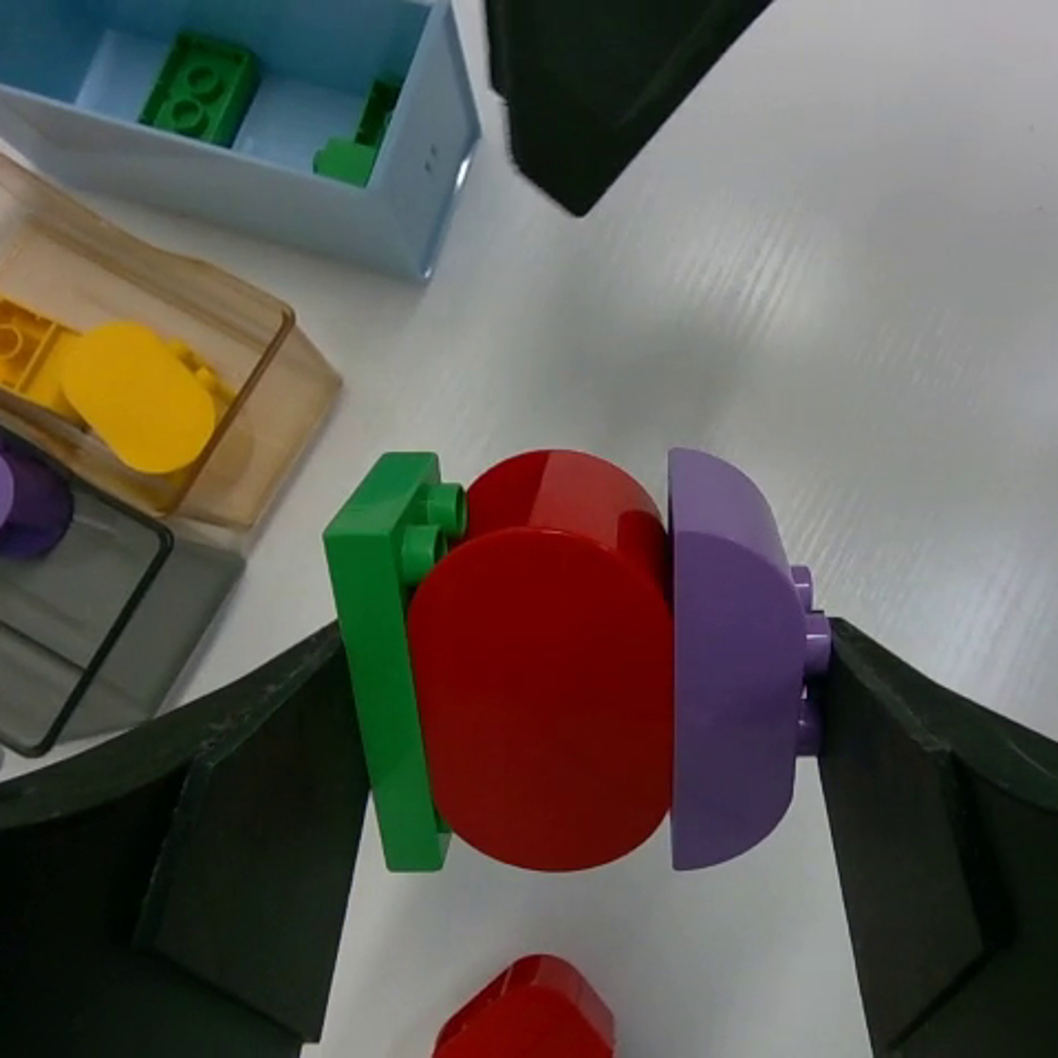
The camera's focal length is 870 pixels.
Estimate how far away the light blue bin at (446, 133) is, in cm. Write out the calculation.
True span ≈ 17.5 cm
Edge pixels: (7, 143), (474, 143)
Apparent span = 474 − 7 = 467 px
Depth = focal length × true span ÷ apparent span = 870 × 17.5 ÷ 467 = 32.6 cm
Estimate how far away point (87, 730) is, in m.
0.280
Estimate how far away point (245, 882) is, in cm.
9.4
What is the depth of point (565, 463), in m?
0.141
